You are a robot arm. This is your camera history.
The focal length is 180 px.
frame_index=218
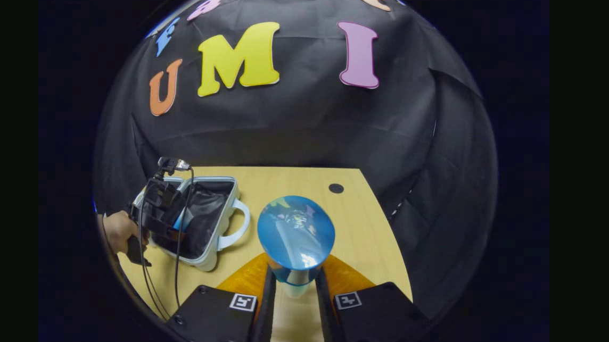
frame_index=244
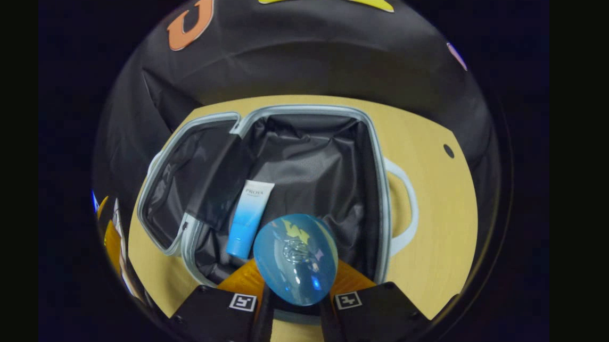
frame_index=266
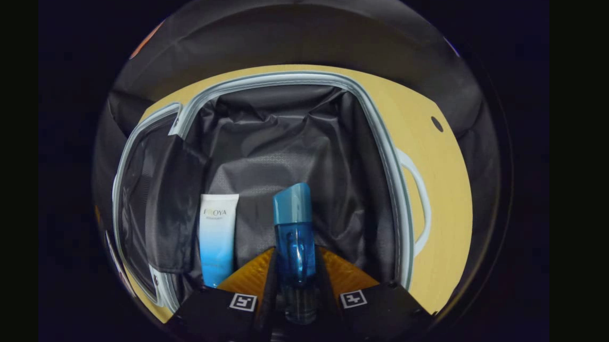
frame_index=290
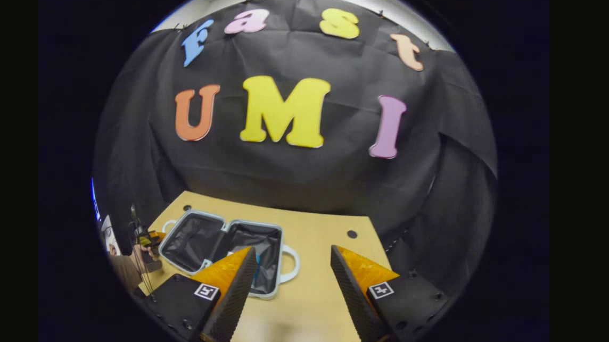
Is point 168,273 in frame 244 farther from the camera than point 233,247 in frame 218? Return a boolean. false
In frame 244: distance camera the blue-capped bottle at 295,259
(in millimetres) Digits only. 74
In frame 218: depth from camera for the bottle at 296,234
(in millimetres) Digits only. 75
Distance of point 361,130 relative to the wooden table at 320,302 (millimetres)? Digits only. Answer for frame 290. 765
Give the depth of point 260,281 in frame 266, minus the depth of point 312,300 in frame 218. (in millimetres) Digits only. -193
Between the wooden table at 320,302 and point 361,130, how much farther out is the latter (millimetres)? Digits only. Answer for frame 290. 326
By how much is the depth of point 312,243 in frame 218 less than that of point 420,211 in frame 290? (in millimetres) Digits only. 888
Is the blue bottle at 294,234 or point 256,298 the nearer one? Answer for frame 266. point 256,298
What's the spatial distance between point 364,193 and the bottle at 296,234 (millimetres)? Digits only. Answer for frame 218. 609
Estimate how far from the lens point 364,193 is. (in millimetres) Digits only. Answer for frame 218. 634
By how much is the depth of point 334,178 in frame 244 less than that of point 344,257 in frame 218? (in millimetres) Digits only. 95
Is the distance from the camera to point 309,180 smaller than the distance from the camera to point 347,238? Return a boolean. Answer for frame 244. false
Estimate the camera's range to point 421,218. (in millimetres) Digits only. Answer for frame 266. 241
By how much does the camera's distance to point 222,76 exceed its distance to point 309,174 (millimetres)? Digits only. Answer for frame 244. 119
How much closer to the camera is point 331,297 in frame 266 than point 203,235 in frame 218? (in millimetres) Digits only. 307
